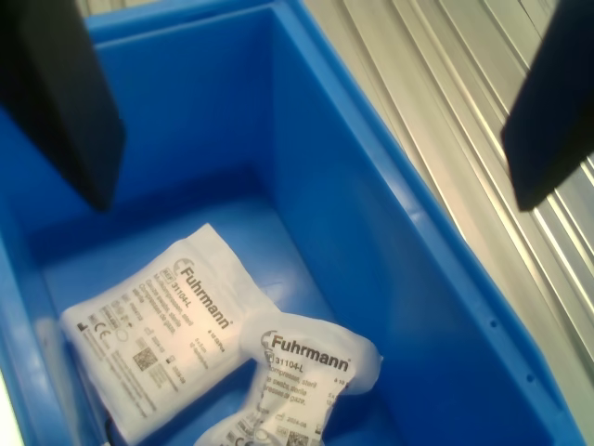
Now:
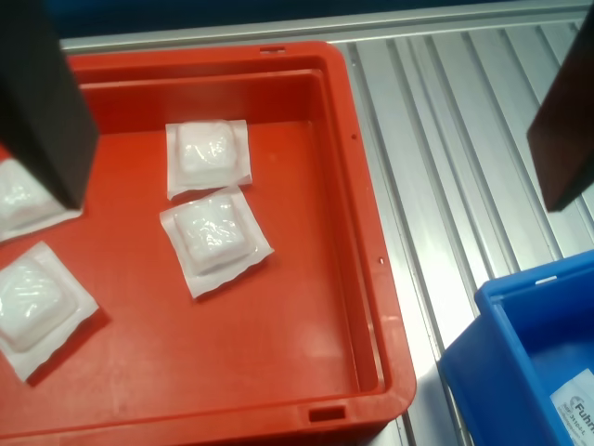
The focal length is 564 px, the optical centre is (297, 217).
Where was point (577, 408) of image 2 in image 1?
[186, 274]
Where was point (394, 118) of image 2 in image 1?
out of view
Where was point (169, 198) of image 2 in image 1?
out of view
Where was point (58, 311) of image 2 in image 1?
out of view
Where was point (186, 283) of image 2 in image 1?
out of view
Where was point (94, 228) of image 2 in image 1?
out of view
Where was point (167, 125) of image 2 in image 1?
out of view
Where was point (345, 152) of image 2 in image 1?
out of view
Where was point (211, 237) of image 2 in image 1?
out of view
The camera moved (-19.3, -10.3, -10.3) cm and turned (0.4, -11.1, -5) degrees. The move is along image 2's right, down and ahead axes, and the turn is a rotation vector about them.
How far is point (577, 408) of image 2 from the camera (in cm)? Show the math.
Same point in image 1: (186, 274)
Lens distortion: small
Without the rotation = (186, 274) rotated by (-0.4, 11.1, 5) degrees = (292, 272)
Parallax in x = 292 - 577 = -285 px
Pixels from centre = 292 - 297 = -5 px
Depth = (focal length * move right - pixels from centre * move ahead) / parallax = (564 * (-19.3) - (-5) * (-10.3)) / (-285) = (-10885.2 - 51.5) / (-285) = -10936.7 / (-285) = 38.4 cm
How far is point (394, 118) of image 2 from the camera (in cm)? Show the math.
Same point in image 1: out of view, so can't triangulate
Estimated depth ≈ 53.3 cm
